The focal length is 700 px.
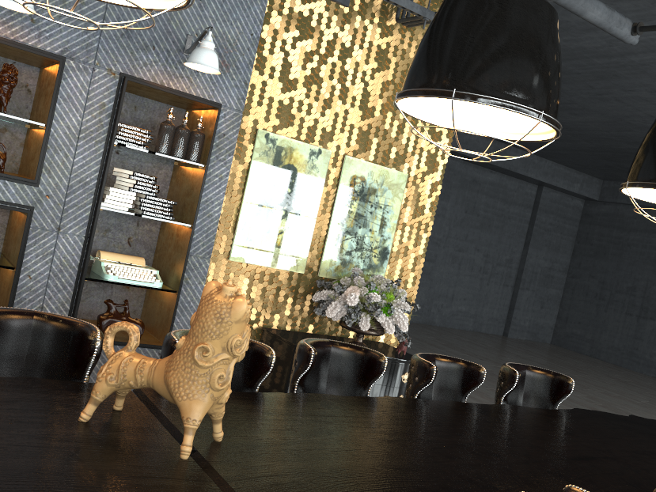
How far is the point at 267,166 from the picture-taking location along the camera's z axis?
18.6 feet

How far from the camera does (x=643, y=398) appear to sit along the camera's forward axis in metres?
12.0

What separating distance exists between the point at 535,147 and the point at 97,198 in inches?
478

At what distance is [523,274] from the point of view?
17.2 meters

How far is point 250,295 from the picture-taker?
19.0 ft

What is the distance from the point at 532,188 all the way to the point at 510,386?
13822mm

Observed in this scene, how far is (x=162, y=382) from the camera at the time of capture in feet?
6.92

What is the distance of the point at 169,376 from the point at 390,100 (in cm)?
462

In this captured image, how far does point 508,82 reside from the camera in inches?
91.1

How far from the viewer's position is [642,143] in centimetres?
343

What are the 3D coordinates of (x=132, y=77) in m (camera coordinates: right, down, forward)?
(-1.32, -1.14, 4.77)

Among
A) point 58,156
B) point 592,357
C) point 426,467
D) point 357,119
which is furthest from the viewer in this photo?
point 592,357

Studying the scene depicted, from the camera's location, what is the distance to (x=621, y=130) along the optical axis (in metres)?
11.7

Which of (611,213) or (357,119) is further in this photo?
(611,213)

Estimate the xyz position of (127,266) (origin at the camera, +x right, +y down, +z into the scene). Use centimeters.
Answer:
(-146, 15, 510)

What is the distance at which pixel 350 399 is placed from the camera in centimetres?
318

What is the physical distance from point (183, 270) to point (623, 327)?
14066 millimetres

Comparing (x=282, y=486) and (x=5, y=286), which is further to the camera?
(x=5, y=286)

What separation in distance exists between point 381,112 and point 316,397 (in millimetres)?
3682

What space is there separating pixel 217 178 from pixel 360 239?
160cm

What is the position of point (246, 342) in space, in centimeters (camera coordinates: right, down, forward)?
(-25, 29, 211)

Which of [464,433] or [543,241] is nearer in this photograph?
[464,433]

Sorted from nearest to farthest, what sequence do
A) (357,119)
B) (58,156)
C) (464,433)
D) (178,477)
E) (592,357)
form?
(178,477)
(464,433)
(58,156)
(357,119)
(592,357)
